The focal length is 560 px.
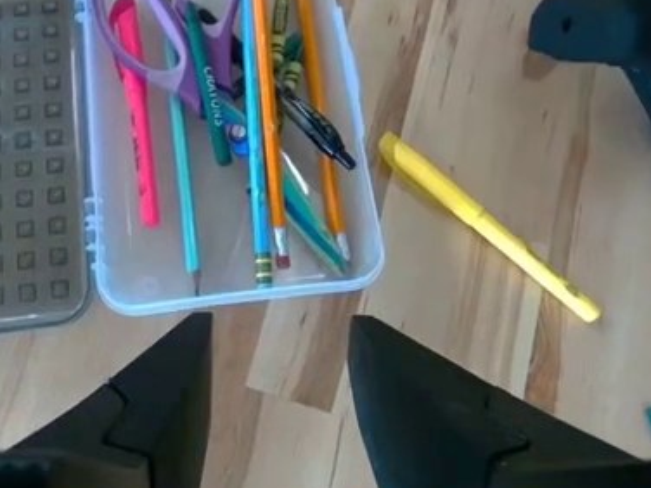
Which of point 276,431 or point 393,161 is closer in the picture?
point 276,431

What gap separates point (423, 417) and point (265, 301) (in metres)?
0.211

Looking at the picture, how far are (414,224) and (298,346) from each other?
0.089 metres

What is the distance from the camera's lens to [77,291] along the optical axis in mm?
270

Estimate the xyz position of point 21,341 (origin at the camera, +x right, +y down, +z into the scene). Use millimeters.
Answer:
(-153, 50, 263)

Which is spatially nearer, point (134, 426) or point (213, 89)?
point (134, 426)

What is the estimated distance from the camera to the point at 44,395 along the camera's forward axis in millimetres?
258

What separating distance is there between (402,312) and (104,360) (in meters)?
0.151

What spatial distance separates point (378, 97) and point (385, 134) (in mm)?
23

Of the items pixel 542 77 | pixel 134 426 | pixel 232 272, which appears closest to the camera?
pixel 134 426

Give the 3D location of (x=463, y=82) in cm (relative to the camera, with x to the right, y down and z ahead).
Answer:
(7.5, -9.1, 32.8)

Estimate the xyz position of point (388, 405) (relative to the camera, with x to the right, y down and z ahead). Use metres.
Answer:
(0.009, 0.025, 0.088)

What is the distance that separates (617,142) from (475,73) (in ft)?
0.275

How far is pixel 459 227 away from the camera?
1.003 ft

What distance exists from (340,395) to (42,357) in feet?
0.490

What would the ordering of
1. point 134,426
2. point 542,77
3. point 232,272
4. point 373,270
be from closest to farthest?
point 134,426 < point 373,270 < point 232,272 < point 542,77

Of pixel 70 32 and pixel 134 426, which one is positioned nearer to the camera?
pixel 134 426

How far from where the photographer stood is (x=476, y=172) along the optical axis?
1.034ft

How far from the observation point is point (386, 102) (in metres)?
0.320

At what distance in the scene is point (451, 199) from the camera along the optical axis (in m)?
0.297

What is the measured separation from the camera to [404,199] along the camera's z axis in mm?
306

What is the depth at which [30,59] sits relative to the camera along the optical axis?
0.300m

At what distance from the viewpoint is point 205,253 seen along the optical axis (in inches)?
11.21
